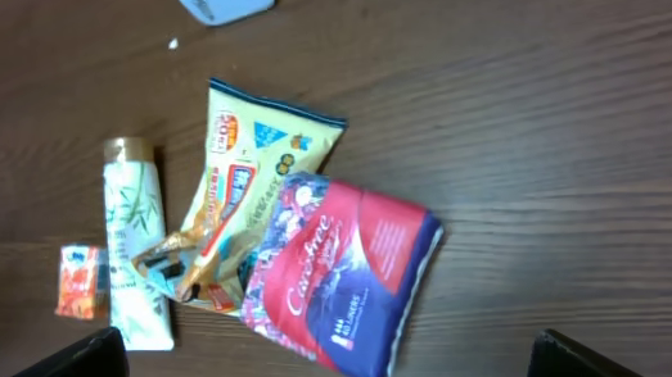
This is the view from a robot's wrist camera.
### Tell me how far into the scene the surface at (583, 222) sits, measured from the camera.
30.4 cm

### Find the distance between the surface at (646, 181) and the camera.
29.5 cm

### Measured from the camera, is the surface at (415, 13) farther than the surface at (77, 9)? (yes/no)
no

